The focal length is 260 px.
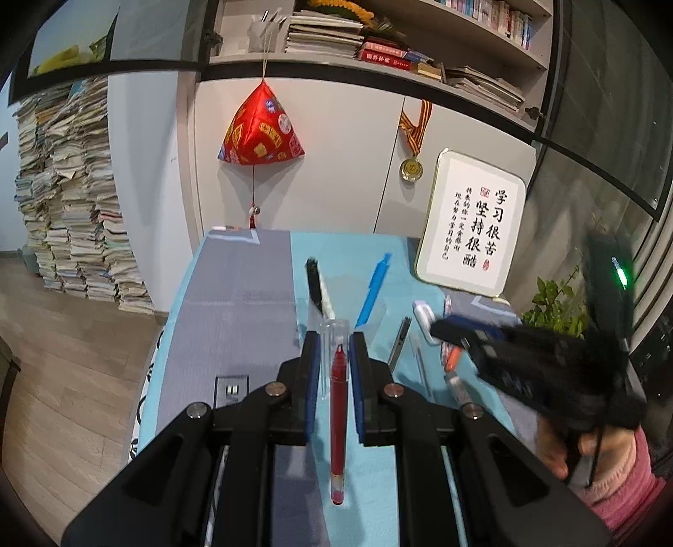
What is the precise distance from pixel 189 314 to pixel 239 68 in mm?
572

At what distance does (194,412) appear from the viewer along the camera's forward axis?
0.062 meters

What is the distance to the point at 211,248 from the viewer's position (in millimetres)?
427

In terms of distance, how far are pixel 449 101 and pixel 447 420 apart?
75.8 centimetres

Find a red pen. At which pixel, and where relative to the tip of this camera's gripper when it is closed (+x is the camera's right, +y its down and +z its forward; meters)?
[337,417], offset (0.000, 0.036, -0.016)

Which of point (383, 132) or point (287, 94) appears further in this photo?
point (383, 132)

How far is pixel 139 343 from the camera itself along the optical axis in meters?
0.757

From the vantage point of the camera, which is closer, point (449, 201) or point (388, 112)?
point (449, 201)

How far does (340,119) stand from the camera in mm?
547

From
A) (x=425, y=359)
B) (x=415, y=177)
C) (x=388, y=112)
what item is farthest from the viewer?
(x=415, y=177)

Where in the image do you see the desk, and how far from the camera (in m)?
[236, 295], 0.354 m

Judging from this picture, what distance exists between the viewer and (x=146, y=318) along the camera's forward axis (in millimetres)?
850

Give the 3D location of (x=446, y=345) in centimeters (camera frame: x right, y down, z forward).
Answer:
(15.1, 9.9, 32.9)

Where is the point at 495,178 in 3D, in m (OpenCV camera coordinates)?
(0.288, -0.176, 0.385)

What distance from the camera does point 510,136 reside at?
1.923 ft

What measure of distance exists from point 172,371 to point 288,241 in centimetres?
31.2

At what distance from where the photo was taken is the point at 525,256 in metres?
0.827

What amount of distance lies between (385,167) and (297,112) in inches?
10.72

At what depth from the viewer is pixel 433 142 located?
600 millimetres
